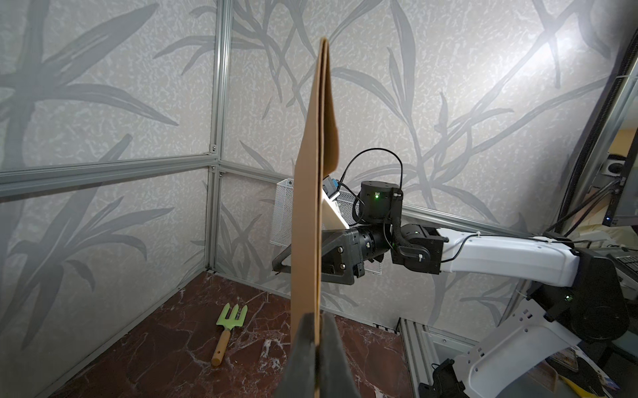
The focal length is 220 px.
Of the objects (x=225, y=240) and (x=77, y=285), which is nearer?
(x=77, y=285)

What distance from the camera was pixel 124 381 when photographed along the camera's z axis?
0.456 metres

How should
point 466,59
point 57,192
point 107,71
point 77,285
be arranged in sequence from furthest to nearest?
point 466,59, point 77,285, point 107,71, point 57,192

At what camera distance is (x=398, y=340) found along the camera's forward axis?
685 millimetres

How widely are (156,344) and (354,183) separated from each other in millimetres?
654

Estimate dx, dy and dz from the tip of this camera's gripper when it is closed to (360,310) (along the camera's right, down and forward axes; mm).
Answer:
(153, 329, 704)

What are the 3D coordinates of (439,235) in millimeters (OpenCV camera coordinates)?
(204, 60, 374)

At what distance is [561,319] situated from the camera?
34.2cm

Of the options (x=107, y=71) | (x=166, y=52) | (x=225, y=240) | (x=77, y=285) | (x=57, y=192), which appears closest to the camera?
(x=57, y=192)

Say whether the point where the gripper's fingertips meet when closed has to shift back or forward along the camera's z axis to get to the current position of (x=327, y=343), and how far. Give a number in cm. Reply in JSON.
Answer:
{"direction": "back", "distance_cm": 2.0}

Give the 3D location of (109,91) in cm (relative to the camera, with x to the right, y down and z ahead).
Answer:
(-41.6, -19.9, 44.4)

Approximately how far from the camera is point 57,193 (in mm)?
400

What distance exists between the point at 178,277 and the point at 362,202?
2.258 feet

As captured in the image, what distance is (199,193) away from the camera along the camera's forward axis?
0.765m

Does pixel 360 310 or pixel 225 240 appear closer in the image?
pixel 360 310

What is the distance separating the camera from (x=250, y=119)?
74.0cm

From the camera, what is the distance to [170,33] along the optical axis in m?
0.541

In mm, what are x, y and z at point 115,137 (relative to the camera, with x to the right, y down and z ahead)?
(-428, -121, 472)

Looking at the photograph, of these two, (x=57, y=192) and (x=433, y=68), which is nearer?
(x=57, y=192)

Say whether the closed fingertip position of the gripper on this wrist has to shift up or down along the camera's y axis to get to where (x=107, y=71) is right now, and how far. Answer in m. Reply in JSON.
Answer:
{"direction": "up", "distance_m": 0.281}

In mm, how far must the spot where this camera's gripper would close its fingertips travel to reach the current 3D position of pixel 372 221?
296

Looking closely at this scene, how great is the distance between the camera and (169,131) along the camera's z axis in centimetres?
59.9

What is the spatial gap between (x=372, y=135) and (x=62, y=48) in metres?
0.663

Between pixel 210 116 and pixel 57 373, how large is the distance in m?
0.672

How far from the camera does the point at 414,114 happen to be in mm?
638

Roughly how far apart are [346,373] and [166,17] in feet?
2.400

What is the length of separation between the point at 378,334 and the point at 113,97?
2.871 ft
